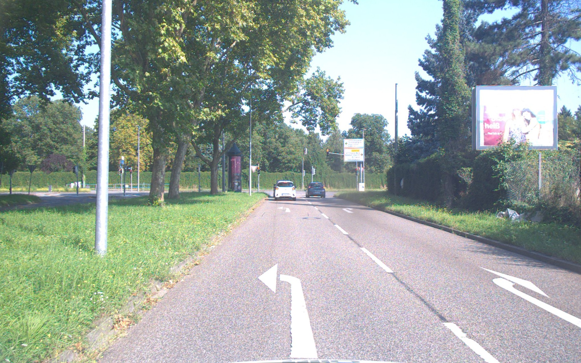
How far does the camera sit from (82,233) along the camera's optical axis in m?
9.45

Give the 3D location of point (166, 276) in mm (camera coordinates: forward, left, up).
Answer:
(7095, 1875, -1361)

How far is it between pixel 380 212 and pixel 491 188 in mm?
6451

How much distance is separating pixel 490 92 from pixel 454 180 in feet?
14.9

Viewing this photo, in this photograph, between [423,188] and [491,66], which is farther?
[423,188]

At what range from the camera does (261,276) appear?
7574mm

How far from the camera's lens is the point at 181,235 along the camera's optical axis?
10029 mm

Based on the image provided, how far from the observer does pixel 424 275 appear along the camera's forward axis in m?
7.95

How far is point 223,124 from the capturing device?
1638 inches

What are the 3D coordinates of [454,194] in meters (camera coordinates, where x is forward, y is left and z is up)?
(24.56, -8.03, -0.76)

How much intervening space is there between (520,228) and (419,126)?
83.1ft

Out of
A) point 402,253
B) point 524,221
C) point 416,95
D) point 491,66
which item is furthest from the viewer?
point 416,95

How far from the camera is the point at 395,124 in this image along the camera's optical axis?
42.7 meters

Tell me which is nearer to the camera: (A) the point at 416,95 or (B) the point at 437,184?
(B) the point at 437,184

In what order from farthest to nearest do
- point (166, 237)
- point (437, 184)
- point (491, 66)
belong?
point (437, 184), point (491, 66), point (166, 237)

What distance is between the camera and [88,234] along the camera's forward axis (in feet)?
29.1

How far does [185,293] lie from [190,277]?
124cm

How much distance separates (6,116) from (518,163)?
46504mm

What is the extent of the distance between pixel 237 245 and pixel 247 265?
106 inches

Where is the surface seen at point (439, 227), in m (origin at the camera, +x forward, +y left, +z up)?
(16.73, -4.95, -1.58)

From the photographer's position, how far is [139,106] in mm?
18420

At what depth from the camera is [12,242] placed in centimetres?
832

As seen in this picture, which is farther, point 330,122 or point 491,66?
point 330,122
